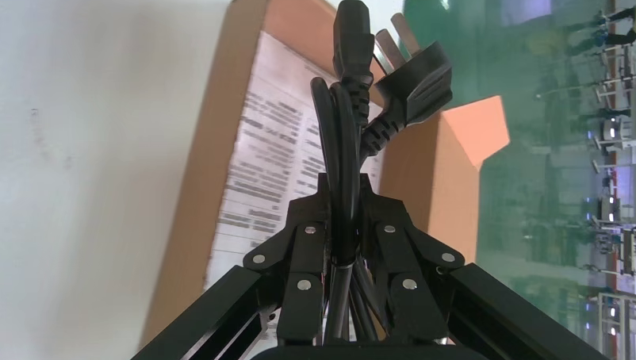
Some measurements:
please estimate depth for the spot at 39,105 6.2 inches
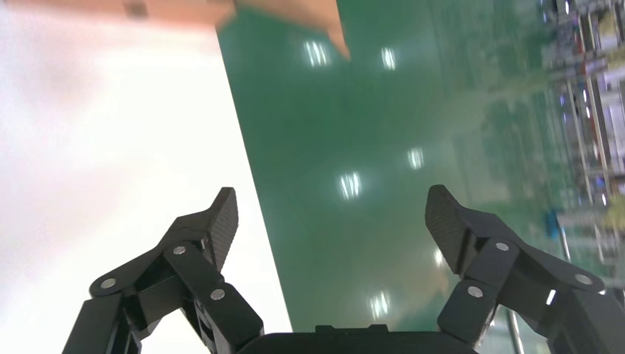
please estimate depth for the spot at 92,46 11.2 inches
